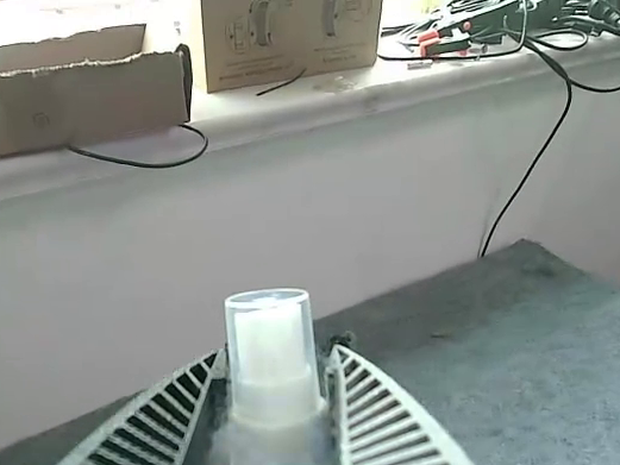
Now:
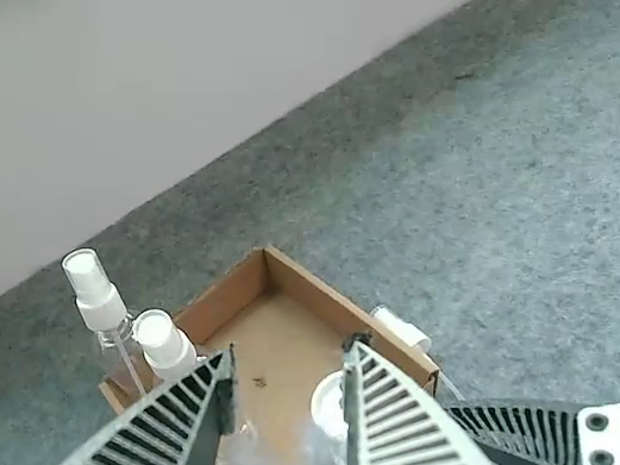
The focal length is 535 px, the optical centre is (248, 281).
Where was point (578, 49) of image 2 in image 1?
[538, 334]
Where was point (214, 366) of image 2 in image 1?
on the gripper
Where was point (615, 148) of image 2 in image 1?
[568, 432]
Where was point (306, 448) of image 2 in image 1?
out of view
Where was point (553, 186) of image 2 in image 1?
[512, 458]
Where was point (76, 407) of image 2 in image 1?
out of view
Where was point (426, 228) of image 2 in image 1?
out of view
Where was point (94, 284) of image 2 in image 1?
out of view
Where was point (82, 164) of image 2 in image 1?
[91, 351]
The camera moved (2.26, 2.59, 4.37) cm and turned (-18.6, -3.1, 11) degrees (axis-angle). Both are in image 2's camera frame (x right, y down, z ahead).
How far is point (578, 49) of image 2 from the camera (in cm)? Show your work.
Match in image 1: (538, 334)
Lens distortion: small
With the camera's turn undone = (538, 334) rotated by (18.6, 3.1, -11) degrees = (577, 93)
Disparity in y = 93 − 49 = 44 px
Pixels from centre = 93 − 281 = -188 px
Depth = (focal length × move down − pixels from centre × move ahead) ÷ disparity = (535 × 2.59 − (-188) × 4.37) ÷ 44 = (1385.65 − (-821.56)) ÷ 44 = 2207.21 ÷ 44 = 50.2 cm
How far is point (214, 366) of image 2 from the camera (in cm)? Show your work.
Match in image 1: it moves with the camera, so can't triangulate
Depth ≈ 13.2 cm
